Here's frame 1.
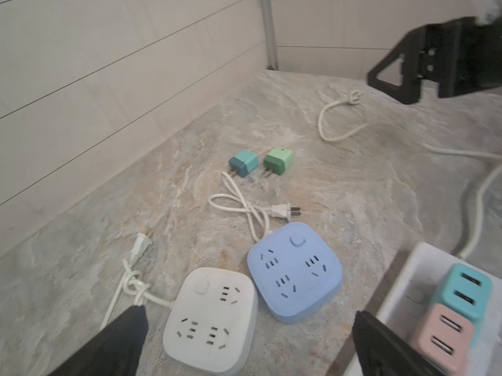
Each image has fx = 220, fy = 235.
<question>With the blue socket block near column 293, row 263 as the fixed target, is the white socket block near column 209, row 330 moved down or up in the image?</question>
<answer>Up</answer>
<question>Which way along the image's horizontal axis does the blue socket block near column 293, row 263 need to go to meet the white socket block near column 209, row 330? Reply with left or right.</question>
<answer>Left</answer>
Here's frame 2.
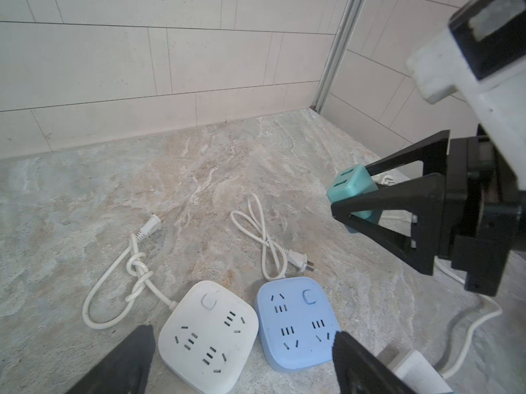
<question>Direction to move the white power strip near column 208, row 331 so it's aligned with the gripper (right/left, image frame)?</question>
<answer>Right</answer>
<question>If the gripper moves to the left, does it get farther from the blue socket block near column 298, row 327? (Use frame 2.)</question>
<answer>Yes</answer>
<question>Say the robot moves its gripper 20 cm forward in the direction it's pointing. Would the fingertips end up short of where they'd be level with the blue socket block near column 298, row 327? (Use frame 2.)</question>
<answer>No</answer>
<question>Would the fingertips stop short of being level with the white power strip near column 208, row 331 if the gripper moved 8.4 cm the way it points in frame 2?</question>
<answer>Yes</answer>
